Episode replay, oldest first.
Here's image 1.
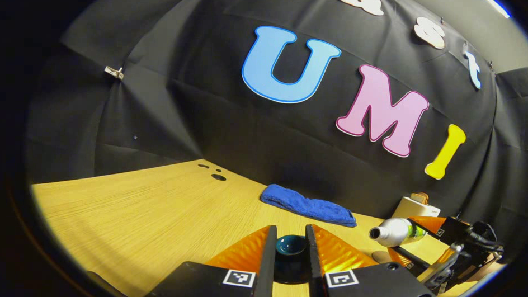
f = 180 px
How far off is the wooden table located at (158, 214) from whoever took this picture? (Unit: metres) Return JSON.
{"answer_m": 0.268}
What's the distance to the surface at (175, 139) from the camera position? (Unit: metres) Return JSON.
{"answer_m": 0.674}
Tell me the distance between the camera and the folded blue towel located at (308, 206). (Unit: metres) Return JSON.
{"answer_m": 0.550}
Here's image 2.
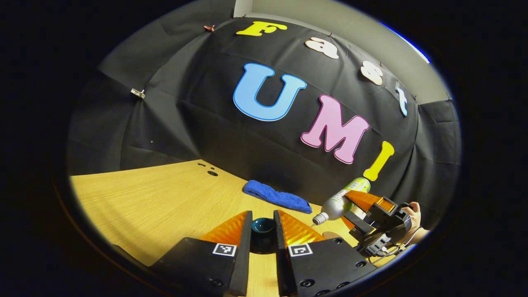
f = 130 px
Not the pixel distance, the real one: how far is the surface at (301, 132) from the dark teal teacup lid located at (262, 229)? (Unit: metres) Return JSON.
{"answer_m": 0.581}
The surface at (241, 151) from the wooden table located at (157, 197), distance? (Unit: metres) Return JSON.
{"answer_m": 0.475}
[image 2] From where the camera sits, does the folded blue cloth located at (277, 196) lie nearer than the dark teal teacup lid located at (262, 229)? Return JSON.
{"answer": false}
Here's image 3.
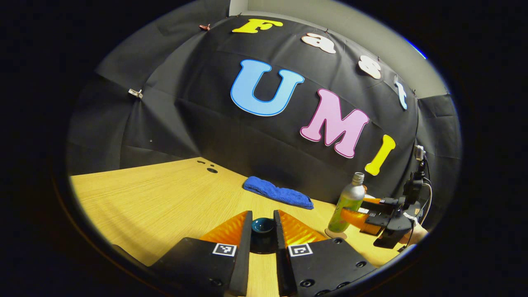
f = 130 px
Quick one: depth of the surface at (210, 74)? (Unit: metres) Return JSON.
{"answer_m": 0.550}
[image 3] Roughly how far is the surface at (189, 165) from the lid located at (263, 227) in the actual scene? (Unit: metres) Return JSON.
{"answer_m": 0.527}
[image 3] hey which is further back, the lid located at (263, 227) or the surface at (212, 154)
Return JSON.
{"answer": "surface at (212, 154)"}
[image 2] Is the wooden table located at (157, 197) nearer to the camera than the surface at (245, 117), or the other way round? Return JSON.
{"answer": "wooden table located at (157, 197)"}
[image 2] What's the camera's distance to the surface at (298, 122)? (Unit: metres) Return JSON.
{"answer_m": 0.616}
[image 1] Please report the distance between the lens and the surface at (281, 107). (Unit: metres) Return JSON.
{"answer_m": 0.617}
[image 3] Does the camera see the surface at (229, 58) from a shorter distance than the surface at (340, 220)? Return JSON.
{"answer": false}
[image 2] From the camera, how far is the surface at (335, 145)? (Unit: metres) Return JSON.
{"answer_m": 0.611}
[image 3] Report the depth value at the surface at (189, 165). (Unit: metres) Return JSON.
{"answer_m": 0.520}
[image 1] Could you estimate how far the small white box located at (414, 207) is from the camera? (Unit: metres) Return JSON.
{"answer_m": 0.481}
